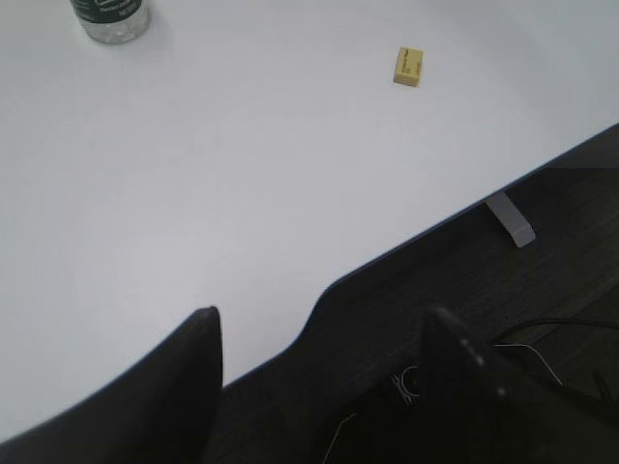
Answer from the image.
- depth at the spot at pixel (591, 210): 117.3 centimeters.
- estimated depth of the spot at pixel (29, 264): 33.0 centimeters.
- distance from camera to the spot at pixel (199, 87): 40.5 centimeters.
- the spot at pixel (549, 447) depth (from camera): 6.4 centimeters.
